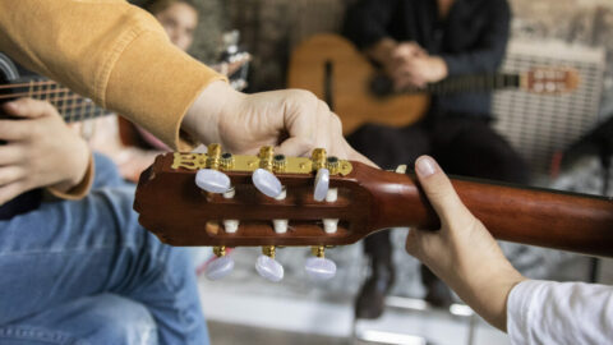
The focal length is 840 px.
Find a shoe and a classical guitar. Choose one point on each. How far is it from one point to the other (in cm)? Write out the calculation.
Shoe: at (374, 291), depth ≈ 260.0 cm
Classical guitar: at (377, 95), depth ≈ 288.2 cm
Difference across the image ≈ 63.5 cm
Depth difference = 288.2 - 260.0 = 28.2 cm
Straight-line distance = sqrt(difference across the image^2 + depth difference^2) = sqrt(63.5^2 + 28.2^2) = 69.5 cm
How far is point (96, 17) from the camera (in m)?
1.40
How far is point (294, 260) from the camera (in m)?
3.04
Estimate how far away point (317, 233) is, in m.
1.32
